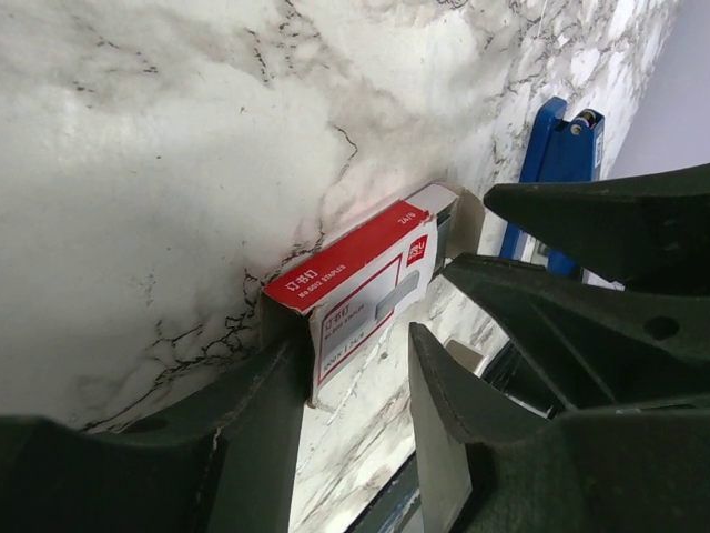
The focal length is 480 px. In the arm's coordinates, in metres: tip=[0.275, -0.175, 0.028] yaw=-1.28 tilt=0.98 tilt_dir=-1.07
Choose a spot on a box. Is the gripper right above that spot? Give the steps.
Box: pixel (361, 280)
Going straight down, the gripper lands at: (352, 330)
Gap right in the picture ≈ 0.004 m
Gap up in the picture ≈ 0.018 m
Picture right, in the arm's axes = (cos(yaw), sin(yaw)) = (cos(-1.28), sin(-1.28)) = (0.287, -0.958)
Picture up, in the arm's axes = (-sin(yaw), cos(yaw)) = (0.958, 0.287)
Move = gap right × picture right + gap up × picture up = 0.004 × (0.287, -0.958) + 0.018 × (0.958, 0.287) = (0.018, 0.001) m
New position = tip + move = (0.275, -0.175) + (0.018, 0.001) = (0.293, -0.174) m
Distance to move = √(0.018² + 0.001²) = 0.018 m
Lined up (within 0.02 m)? 0.018 < 0.02, so yes
